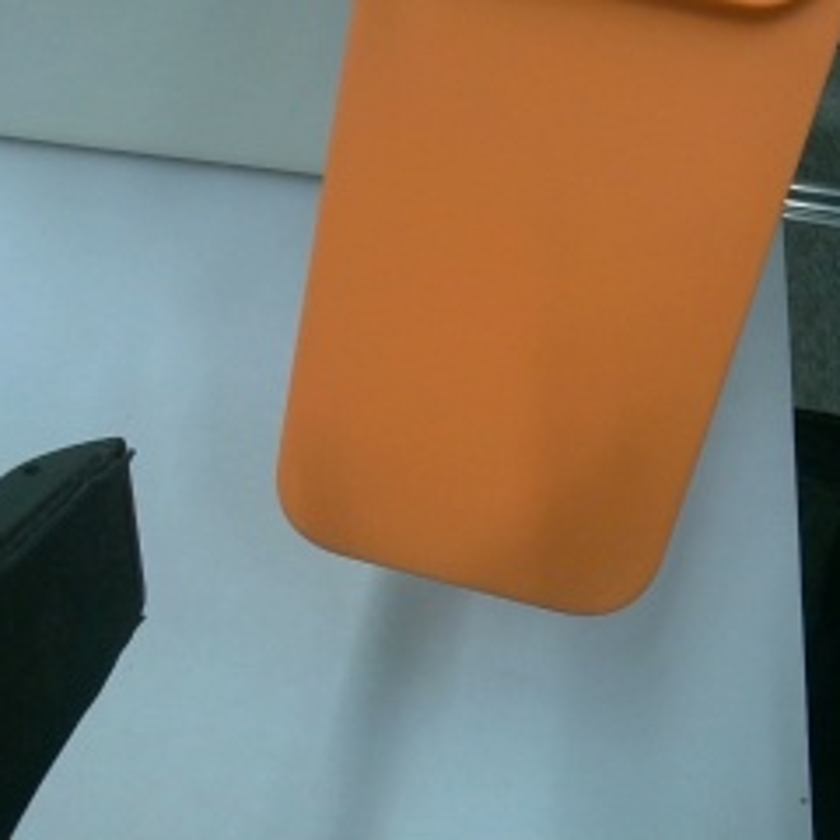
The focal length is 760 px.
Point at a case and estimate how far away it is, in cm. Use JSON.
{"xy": [554, 295], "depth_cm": 12.2}
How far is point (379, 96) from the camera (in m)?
0.118
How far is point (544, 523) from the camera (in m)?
0.134
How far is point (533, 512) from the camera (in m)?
0.134
